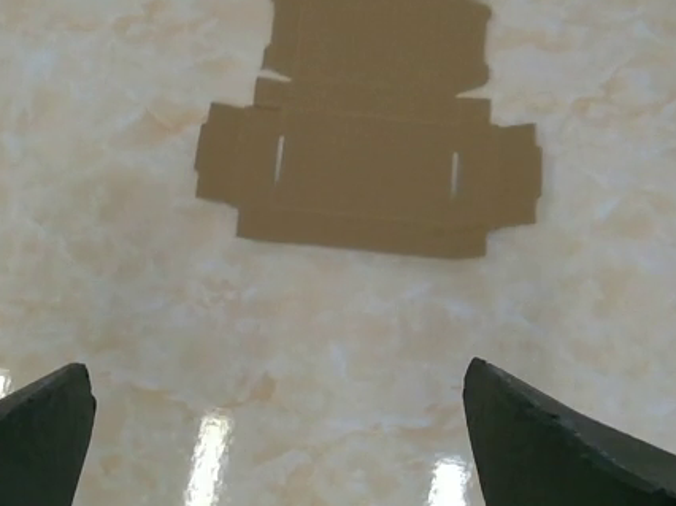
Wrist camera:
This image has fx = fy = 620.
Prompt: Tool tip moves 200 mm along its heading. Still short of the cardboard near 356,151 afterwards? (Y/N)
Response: Y

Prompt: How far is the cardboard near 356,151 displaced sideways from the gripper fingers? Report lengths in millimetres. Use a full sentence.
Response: The lateral shift required before the jaws line up with the cardboard near 356,151 is 49 mm right.

